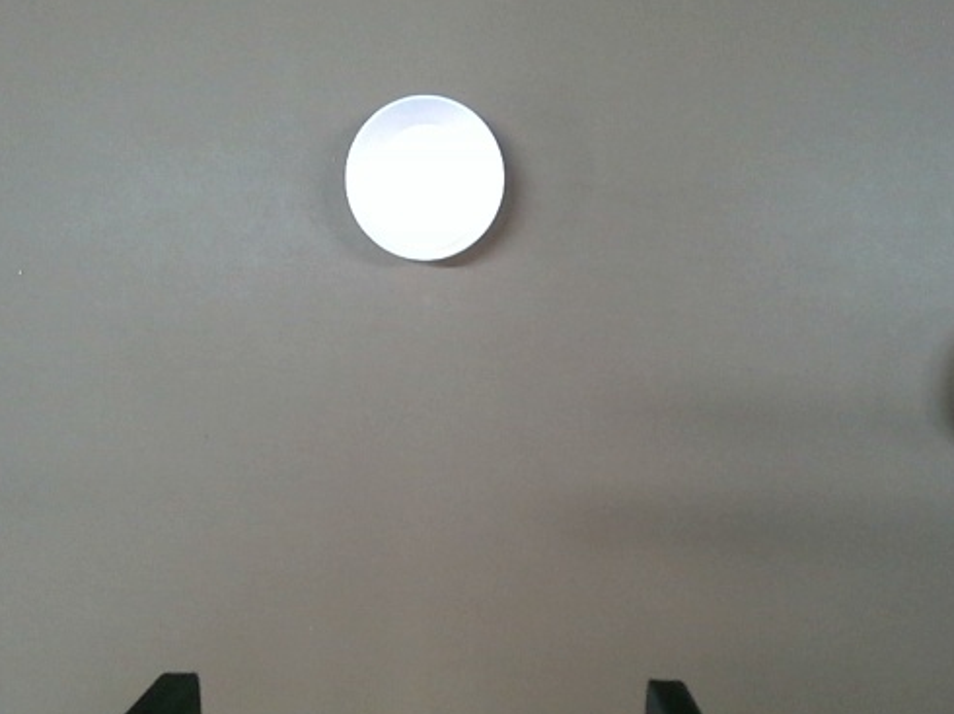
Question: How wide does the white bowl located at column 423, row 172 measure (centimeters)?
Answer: ~12.3 cm.

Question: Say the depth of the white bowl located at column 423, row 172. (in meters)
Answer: ~0.602 m.

